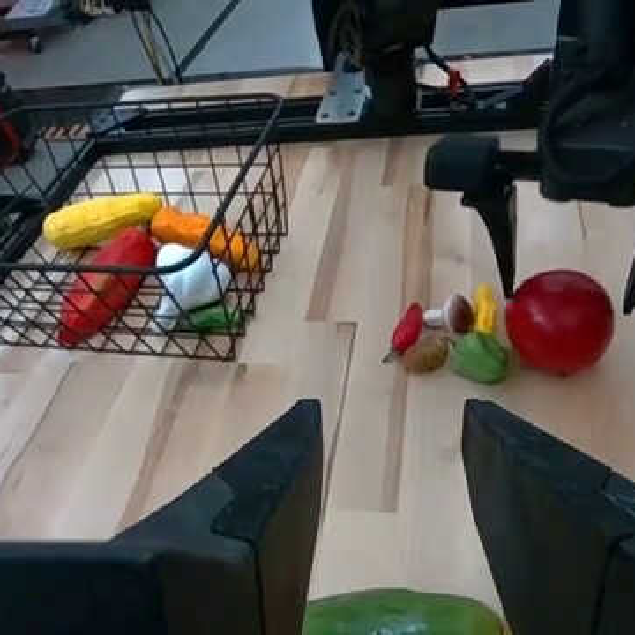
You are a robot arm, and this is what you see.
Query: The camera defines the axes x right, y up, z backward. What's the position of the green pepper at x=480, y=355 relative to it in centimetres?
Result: [9.3, -2.2, -38.2]
